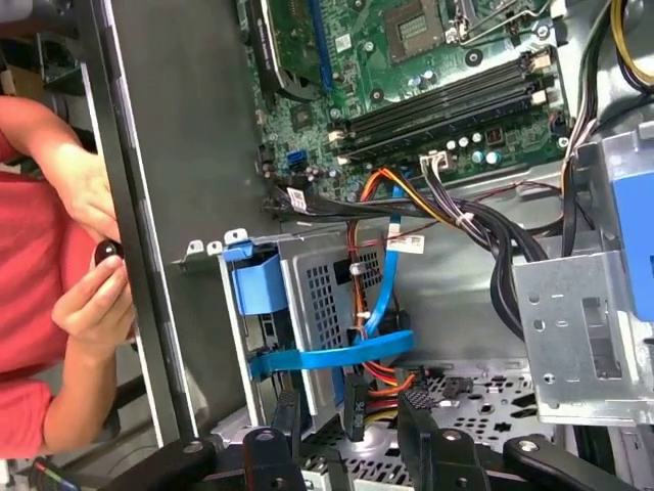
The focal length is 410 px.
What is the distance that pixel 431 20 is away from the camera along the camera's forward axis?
29.3cm

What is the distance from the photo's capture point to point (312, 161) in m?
0.36

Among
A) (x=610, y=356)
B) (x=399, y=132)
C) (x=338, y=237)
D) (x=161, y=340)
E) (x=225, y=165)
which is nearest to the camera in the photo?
(x=610, y=356)

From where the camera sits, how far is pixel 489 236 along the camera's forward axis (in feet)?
0.77

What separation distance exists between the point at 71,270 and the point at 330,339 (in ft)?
2.04

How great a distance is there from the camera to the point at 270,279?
22.2cm

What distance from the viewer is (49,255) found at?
2.206ft

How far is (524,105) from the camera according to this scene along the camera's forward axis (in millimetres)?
258

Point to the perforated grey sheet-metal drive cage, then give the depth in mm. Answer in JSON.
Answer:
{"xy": [318, 287], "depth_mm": 249}

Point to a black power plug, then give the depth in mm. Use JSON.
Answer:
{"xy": [355, 402], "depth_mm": 166}

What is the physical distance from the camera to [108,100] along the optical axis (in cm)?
24.5

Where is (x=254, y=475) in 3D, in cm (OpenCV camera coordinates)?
(-1.6, 5.2, 9.3)

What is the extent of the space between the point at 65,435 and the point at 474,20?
75.7 centimetres

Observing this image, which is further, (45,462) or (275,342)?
(45,462)

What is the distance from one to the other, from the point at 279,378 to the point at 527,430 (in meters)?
0.14

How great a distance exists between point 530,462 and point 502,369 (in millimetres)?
230

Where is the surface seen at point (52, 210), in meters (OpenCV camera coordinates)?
(-0.465, -0.068, 0.686)

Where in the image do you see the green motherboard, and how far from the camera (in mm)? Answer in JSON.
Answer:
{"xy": [409, 61], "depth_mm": 306}

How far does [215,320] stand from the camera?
29.2cm

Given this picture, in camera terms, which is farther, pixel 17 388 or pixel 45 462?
pixel 45 462

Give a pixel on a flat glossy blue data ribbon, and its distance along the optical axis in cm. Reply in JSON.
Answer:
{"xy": [337, 354], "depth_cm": 17.5}
